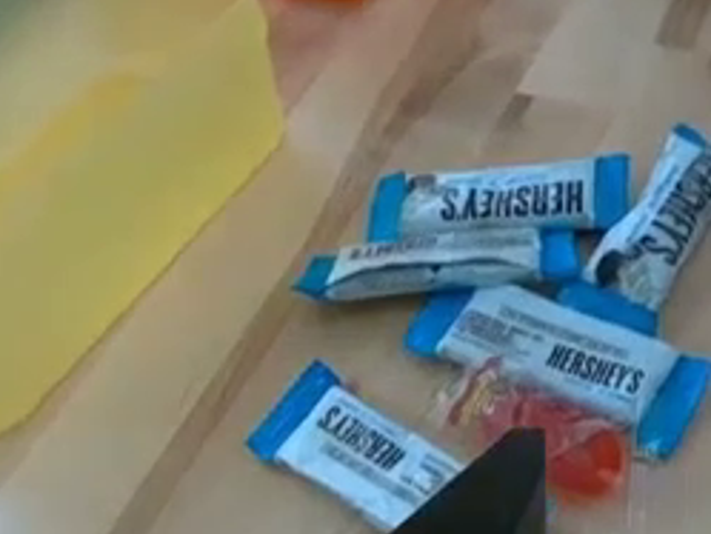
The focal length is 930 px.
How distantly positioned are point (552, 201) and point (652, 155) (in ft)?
0.16

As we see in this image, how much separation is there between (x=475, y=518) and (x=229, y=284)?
0.27 metres

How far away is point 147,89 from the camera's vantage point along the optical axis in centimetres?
31.9

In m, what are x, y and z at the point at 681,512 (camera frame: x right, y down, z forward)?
(0.090, 0.069, 0.245)

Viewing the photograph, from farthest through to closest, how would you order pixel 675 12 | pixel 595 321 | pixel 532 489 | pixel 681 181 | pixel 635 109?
pixel 675 12 > pixel 635 109 > pixel 681 181 > pixel 595 321 > pixel 532 489

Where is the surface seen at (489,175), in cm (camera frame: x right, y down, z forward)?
(4.9, -3.3, 33.5)

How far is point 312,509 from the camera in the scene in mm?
278

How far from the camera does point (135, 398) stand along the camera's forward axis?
323mm

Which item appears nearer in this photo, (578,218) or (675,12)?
(578,218)

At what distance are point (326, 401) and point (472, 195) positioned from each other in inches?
3.60

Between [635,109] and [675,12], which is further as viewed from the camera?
[675,12]

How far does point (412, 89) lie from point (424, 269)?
11.4 cm

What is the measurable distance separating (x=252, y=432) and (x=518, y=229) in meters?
0.11

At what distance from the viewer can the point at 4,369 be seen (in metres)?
0.31

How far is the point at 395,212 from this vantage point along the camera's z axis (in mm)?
341

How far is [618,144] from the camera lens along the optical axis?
34.3cm

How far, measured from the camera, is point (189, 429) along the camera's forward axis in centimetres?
30.9

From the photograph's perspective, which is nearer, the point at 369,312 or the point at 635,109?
the point at 369,312

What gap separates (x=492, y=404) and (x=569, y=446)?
1.06 inches

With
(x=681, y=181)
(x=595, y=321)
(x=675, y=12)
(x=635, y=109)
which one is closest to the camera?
(x=595, y=321)

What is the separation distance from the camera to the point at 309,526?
0.27 m

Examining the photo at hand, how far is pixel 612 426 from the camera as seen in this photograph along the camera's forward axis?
26.1cm

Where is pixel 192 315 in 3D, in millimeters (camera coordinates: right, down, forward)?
(-54, 17, 340)
